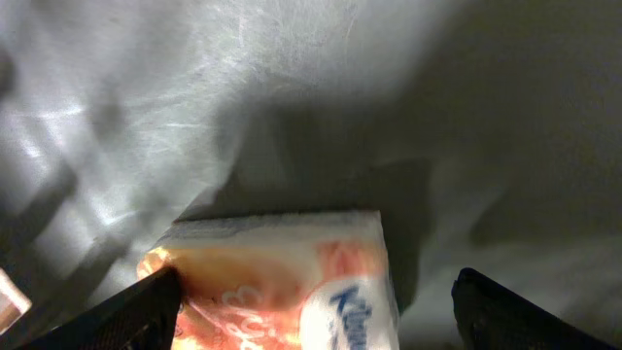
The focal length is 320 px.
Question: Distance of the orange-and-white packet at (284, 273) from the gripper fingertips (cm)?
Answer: 1.5 centimetres

